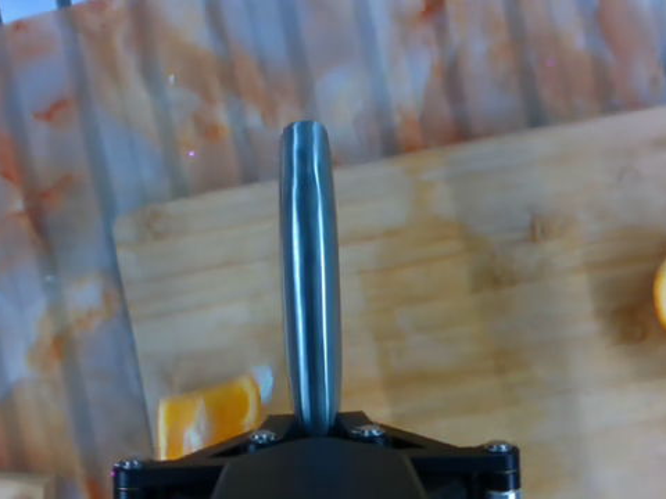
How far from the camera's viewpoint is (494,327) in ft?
1.123

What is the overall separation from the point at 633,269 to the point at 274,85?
22.2 centimetres

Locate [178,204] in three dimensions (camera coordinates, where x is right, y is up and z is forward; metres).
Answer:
(-0.084, 0.025, 0.340)

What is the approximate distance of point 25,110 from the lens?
1.160 feet

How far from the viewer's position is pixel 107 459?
1.174 feet

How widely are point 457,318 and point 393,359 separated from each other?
0.041 metres

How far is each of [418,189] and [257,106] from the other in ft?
0.336

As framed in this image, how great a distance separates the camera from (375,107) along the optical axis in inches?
14.01

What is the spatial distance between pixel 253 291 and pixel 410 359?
3.67 inches

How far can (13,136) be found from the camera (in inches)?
13.92

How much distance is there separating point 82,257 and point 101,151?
6.1 centimetres

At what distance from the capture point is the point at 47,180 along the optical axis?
13.95 inches

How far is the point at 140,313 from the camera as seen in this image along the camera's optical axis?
1.116 ft

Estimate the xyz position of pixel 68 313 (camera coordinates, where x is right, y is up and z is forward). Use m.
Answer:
(-0.151, -0.037, 0.356)

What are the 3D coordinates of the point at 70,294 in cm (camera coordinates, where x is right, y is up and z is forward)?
(-15.0, -2.6, 35.6)

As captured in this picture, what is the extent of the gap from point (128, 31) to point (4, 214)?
0.125 m

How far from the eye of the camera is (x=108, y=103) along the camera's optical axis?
0.354 metres

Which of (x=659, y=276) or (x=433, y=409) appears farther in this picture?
(x=433, y=409)

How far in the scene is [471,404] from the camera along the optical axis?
0.343 meters
